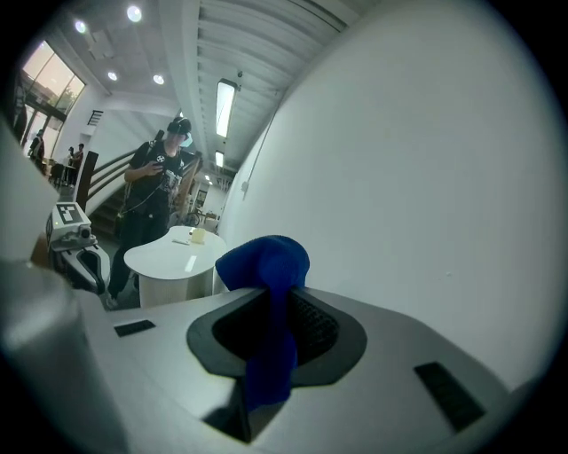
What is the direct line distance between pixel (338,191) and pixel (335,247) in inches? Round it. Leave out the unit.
4
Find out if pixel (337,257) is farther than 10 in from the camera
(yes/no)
no
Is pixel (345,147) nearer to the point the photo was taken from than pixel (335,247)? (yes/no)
no
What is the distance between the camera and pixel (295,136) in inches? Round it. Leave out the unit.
19
